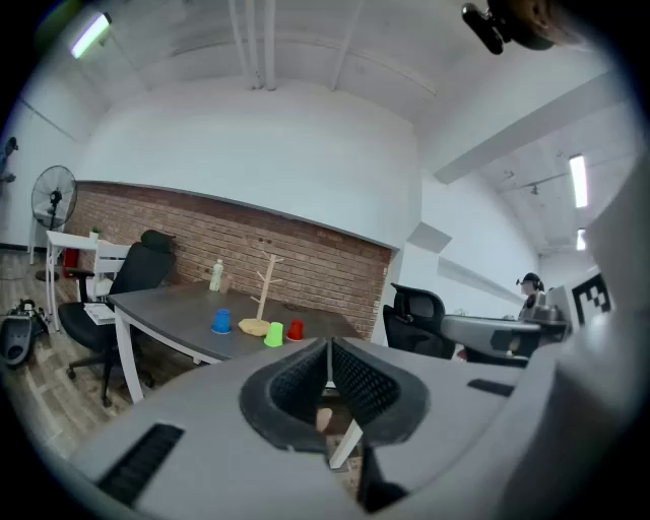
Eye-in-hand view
**the depth at point column 314, row 298 in cm? Round it.**
124 cm

**Find a blue cup. Give the pixel, then the depth in cm.**
column 221, row 322, 48 cm

**What is the depth value of point column 379, row 158 in cm? Round it.**
125 cm

